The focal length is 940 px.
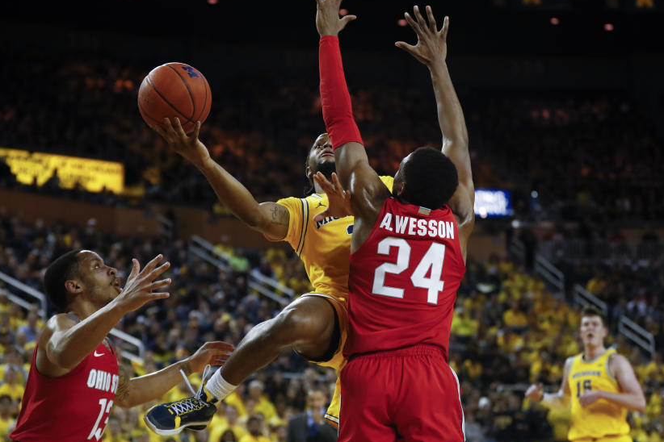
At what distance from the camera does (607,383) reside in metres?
7.37

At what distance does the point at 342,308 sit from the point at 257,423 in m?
6.86

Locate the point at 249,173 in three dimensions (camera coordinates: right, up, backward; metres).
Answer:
(-2.09, 1.19, -23.84)

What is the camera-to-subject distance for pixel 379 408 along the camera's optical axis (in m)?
4.21

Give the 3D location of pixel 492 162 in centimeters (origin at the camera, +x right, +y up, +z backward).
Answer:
(482, 176, -2832)

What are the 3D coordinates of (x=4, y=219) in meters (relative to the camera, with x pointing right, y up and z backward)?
(-5.69, 0.02, -16.40)

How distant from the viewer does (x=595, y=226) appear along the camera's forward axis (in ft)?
82.9

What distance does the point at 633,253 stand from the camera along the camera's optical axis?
23.8m

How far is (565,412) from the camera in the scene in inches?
514

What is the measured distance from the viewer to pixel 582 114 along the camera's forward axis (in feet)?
98.4

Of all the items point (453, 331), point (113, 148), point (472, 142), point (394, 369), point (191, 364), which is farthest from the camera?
point (472, 142)

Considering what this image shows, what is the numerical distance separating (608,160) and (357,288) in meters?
25.3

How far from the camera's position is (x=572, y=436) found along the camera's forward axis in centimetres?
737

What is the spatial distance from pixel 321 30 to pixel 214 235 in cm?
1741

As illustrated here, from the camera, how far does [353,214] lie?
173 inches

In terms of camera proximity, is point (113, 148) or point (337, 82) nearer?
point (337, 82)

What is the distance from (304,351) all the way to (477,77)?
27.6 meters

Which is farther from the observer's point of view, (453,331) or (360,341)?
(453,331)

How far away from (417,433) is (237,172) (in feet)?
65.2

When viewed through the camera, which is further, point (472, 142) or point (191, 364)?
point (472, 142)

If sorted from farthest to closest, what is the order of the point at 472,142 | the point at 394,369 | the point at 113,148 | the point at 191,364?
1. the point at 472,142
2. the point at 113,148
3. the point at 191,364
4. the point at 394,369

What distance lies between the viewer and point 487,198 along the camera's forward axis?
26076 millimetres

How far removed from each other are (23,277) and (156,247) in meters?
4.48
